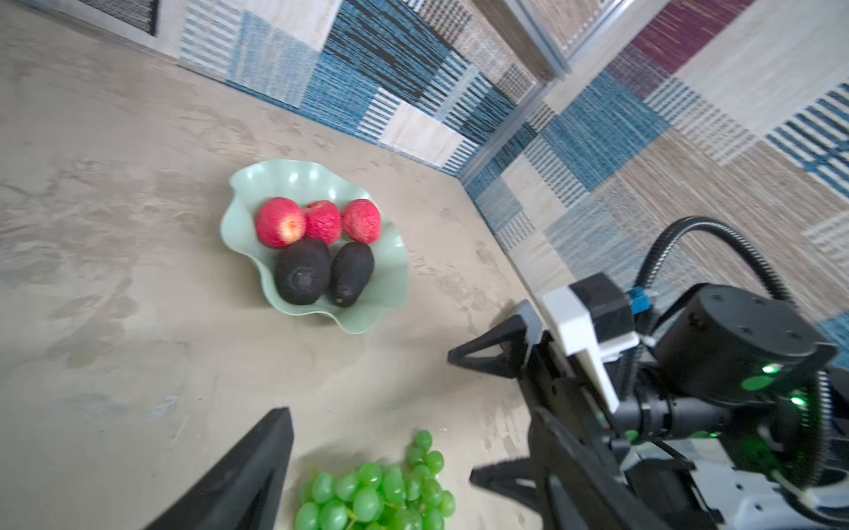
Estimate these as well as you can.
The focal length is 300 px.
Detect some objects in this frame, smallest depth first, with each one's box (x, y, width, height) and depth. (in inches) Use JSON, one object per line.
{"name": "green grape bunch", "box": [294, 430, 162, 100], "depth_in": 8.5}
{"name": "dark avocado", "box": [274, 237, 57, 68], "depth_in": 12.0}
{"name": "red fruit", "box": [256, 197, 50, 51], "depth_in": 12.8}
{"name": "dark avocado", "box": [329, 242, 45, 65], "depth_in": 13.9}
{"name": "red fruit", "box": [303, 201, 39, 44], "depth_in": 14.6}
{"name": "red fruit", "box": [342, 199, 39, 45], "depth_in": 15.3}
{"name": "light green bowl", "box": [220, 159, 189, 175], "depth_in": 15.6}

